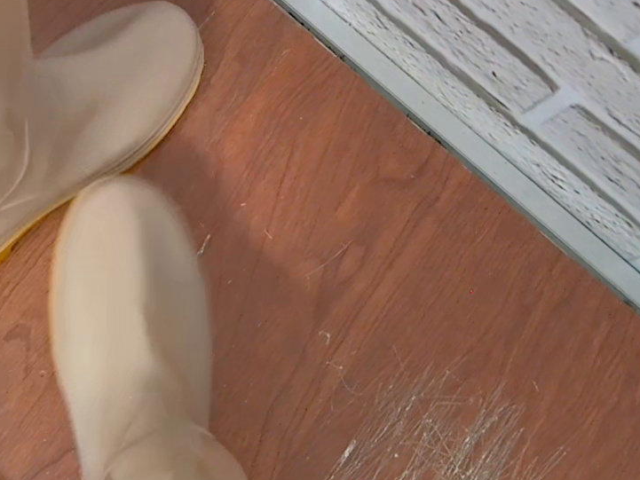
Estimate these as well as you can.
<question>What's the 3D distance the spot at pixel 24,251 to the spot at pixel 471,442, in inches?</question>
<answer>Approximately 12.0 inches.</answer>
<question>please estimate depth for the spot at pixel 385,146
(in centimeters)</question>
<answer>It's roughly 42.8 centimeters from the lens.</answer>
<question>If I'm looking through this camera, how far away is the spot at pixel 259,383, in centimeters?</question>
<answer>The spot at pixel 259,383 sits about 37.4 centimeters away.</answer>
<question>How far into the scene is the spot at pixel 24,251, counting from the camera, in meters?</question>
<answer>Approximately 0.344 meters.</answer>
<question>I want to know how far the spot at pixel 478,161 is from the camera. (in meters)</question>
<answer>Depth: 0.460 meters.</answer>
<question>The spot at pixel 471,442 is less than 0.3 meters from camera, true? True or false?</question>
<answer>false</answer>
